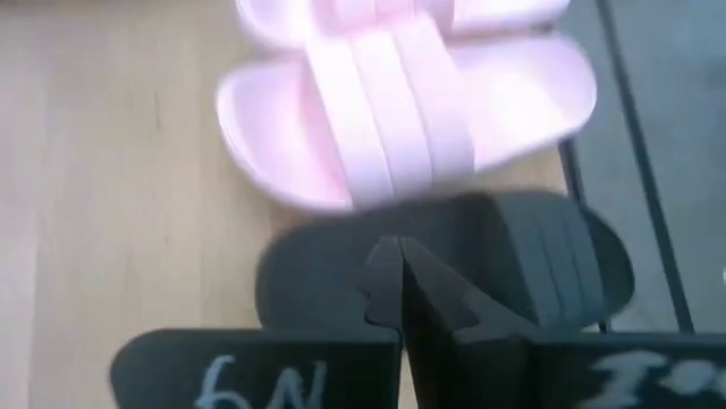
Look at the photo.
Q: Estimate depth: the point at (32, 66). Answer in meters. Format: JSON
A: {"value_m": 0.246}
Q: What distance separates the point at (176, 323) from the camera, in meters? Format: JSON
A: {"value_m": 0.241}
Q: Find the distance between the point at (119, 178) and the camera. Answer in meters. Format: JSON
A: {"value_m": 0.248}
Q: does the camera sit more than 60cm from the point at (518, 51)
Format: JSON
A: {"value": false}
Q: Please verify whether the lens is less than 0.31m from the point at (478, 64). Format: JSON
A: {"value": true}
